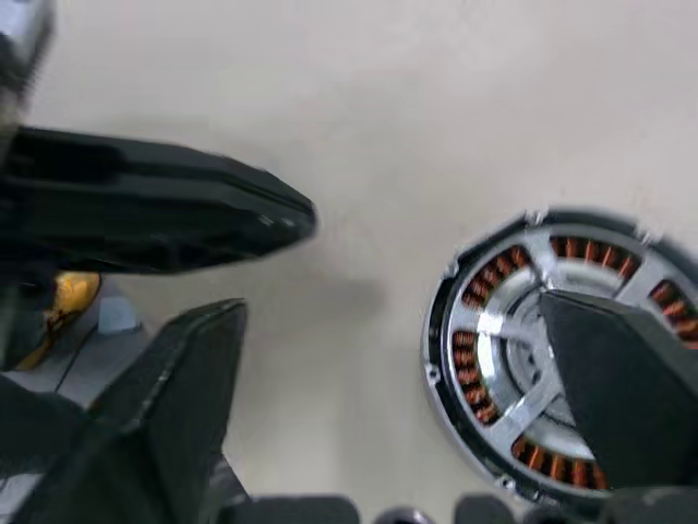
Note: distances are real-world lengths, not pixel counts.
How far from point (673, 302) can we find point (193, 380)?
0.480ft

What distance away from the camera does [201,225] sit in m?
0.115

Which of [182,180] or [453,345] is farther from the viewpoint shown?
[453,345]

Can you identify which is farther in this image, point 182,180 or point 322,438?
point 322,438

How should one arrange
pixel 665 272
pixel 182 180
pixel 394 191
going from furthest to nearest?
pixel 394 191
pixel 665 272
pixel 182 180

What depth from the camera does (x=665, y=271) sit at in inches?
5.42

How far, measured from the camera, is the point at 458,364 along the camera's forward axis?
0.150 m

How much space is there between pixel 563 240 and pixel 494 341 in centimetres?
4.4

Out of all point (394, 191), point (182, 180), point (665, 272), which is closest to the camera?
point (182, 180)

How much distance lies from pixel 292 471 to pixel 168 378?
10.2 centimetres

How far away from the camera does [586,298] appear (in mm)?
91

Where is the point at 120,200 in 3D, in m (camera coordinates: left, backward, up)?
(0.055, -0.106, 0.015)

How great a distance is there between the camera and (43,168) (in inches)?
4.05

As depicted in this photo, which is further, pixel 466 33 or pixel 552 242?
pixel 466 33

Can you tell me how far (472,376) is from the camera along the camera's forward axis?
147mm

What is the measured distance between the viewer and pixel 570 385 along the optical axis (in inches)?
3.49

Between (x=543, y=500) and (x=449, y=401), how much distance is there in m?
0.039

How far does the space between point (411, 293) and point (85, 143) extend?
4.65 inches

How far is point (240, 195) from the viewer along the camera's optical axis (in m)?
0.118

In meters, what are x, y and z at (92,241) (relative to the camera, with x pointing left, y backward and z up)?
(0.065, -0.110, 0.005)

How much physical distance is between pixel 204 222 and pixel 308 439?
0.085m

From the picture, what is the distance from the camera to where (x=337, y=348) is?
0.532 feet

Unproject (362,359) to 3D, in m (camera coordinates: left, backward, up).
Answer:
(-0.007, -0.160, -0.037)
